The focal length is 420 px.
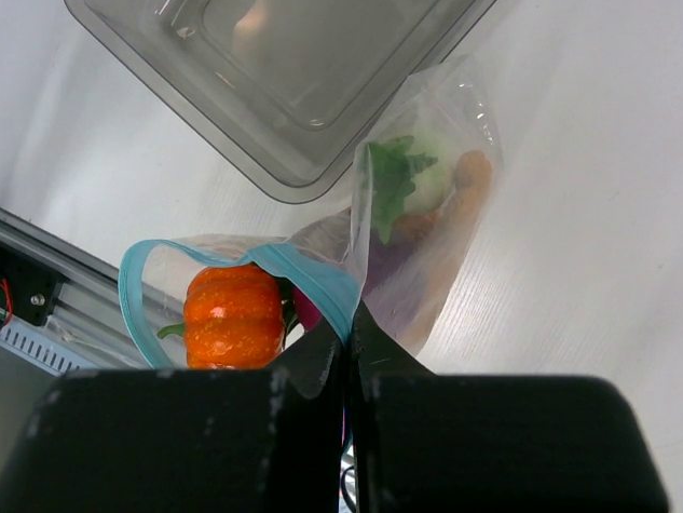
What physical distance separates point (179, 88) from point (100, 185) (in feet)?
0.60

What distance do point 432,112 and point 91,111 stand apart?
37.2 centimetres

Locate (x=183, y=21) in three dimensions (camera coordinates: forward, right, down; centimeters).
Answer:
(44.2, -16.7, -24.9)

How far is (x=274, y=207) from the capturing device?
453 mm

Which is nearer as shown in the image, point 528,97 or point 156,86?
point 156,86

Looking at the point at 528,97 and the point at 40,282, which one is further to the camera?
the point at 40,282

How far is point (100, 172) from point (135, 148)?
0.05 meters

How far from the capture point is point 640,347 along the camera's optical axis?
1.362ft

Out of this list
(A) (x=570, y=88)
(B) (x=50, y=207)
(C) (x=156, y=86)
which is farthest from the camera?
(B) (x=50, y=207)

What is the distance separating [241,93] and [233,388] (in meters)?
0.46

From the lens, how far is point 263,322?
223mm

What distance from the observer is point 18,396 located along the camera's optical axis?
0.52 meters

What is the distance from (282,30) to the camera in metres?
0.43

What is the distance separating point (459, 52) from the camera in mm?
413

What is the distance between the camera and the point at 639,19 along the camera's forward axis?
15.29 inches

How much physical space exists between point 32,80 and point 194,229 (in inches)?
9.88

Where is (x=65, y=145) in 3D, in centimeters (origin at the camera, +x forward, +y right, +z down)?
(47.7, -31.5, -12.7)

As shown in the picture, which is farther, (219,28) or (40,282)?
(40,282)

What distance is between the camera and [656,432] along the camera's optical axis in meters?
0.42

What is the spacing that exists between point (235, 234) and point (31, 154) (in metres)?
0.26

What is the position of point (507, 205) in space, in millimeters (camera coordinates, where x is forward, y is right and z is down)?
(419, 164, -52)

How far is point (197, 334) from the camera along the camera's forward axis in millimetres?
217

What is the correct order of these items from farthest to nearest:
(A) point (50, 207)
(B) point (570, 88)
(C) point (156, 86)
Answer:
1. (A) point (50, 207)
2. (B) point (570, 88)
3. (C) point (156, 86)
